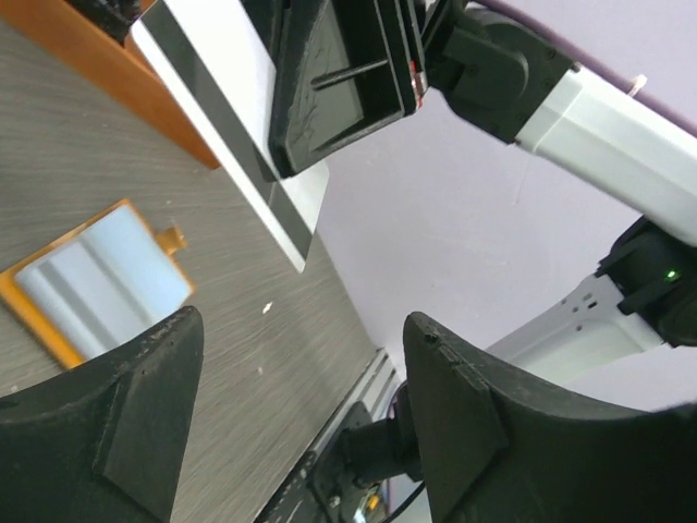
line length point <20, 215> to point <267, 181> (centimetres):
25.2
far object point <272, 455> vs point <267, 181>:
point <272, 455>
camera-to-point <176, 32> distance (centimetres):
11.3
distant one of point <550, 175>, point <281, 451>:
point <550, 175>
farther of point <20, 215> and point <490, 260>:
point <490, 260>
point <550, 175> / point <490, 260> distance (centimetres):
15.5
